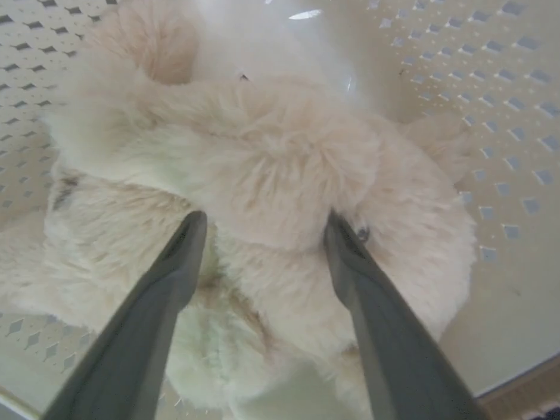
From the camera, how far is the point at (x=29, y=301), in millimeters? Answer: 147mm, roughly.
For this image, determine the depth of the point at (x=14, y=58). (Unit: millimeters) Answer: I'd say 123mm.
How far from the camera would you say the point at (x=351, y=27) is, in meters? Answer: Maybe 0.163m.
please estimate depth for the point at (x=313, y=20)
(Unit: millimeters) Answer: About 171mm from the camera.
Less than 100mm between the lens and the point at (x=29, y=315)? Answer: Nope
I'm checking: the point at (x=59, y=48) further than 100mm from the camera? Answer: Yep
